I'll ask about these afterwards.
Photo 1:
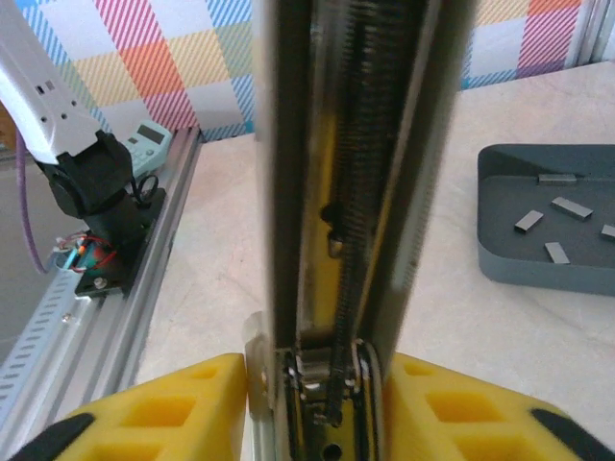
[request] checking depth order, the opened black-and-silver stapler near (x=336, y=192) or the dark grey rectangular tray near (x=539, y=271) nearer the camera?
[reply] the opened black-and-silver stapler
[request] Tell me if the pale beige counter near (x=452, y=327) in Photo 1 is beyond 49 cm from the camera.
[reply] no
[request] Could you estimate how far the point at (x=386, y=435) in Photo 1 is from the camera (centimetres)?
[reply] about 8.0 cm
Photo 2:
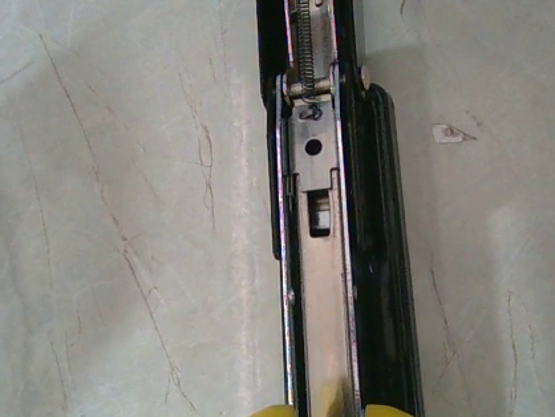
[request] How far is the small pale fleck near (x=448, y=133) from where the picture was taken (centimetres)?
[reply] about 13.6 cm
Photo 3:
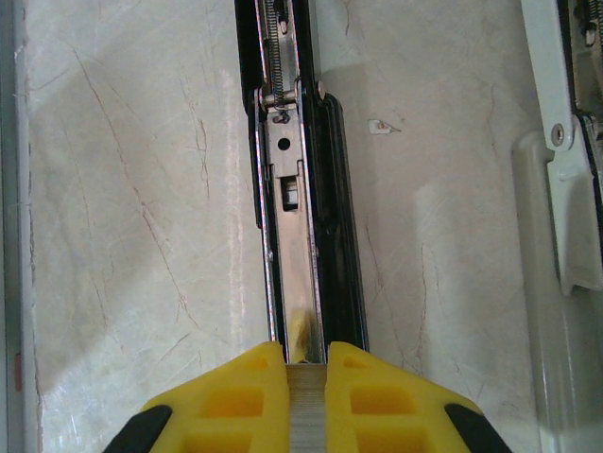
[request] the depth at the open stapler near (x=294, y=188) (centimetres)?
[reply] about 11.1 cm
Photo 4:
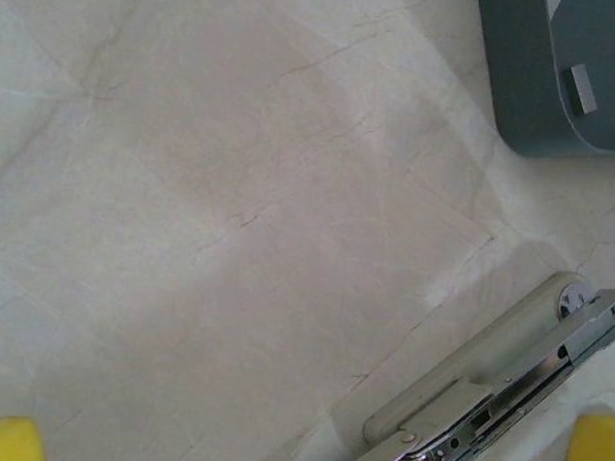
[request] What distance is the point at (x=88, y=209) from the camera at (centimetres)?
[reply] about 17.3 cm
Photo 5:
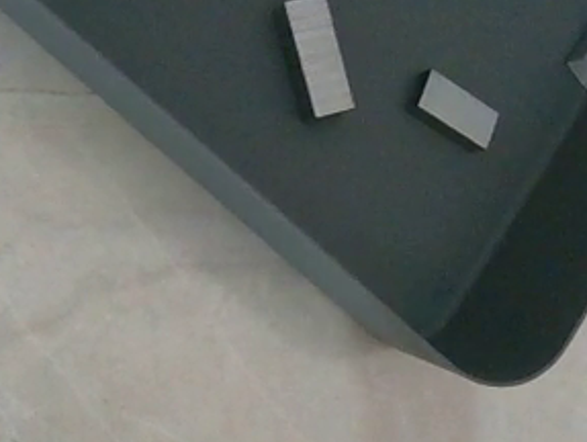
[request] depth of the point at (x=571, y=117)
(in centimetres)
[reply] about 26.2 cm
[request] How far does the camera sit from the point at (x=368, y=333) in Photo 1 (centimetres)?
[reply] about 7.5 cm
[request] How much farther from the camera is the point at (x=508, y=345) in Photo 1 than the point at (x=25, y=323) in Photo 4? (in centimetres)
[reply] 14.6 cm
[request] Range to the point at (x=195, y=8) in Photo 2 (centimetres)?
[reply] about 17.0 cm
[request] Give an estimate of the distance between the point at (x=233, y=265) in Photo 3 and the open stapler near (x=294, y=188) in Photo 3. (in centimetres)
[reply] about 5.1 cm
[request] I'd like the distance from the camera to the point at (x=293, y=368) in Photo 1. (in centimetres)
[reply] about 7.6 cm
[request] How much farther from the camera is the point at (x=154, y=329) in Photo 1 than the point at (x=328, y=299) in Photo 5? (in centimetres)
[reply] 16.9 cm
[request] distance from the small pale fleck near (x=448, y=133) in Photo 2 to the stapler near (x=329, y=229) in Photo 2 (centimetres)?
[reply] about 4.7 cm
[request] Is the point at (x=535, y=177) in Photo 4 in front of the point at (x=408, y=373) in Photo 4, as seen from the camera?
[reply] no
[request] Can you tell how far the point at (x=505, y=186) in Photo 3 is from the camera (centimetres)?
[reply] about 12.3 cm
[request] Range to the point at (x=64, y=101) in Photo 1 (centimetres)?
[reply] about 37.6 cm
